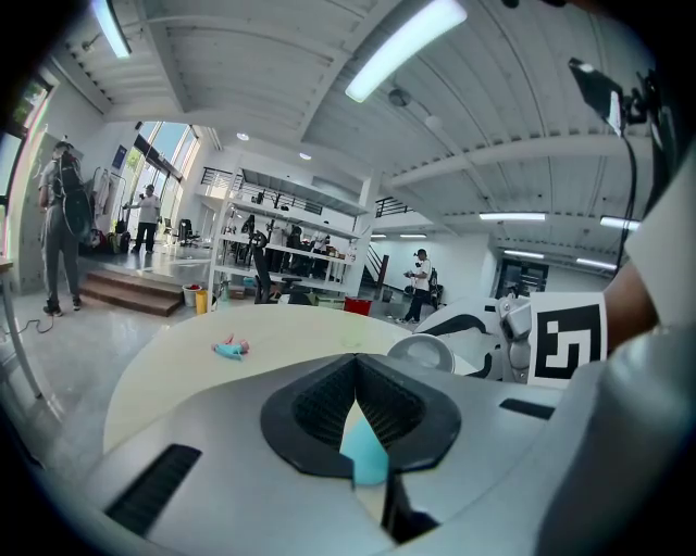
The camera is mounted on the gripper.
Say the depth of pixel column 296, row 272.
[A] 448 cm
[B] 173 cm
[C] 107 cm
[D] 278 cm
D
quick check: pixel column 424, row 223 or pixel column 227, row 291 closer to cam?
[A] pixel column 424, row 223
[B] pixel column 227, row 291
B
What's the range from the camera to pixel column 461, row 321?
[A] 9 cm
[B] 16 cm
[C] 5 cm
B
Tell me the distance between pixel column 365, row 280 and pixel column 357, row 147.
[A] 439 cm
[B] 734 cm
A
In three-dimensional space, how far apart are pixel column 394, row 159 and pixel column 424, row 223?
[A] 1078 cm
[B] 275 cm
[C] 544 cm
B
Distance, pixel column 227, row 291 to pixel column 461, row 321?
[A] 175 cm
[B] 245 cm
B
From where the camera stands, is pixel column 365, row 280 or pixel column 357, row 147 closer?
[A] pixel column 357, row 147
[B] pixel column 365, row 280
A
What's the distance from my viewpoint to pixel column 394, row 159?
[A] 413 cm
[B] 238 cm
B
